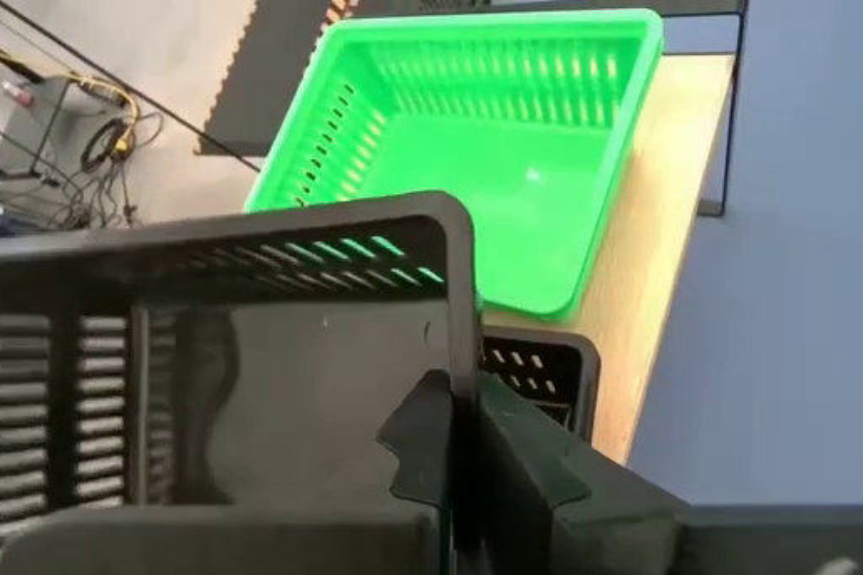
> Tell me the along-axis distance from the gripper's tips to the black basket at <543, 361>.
approximately 6.6 centimetres
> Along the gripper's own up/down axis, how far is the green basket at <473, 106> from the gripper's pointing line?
5.7 centimetres up
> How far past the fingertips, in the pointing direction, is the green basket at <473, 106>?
approximately 19.1 centimetres
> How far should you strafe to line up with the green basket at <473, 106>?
2.2 centimetres right
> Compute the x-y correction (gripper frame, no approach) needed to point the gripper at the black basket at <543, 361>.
3.4 centimetres right, then 2.3 centimetres down
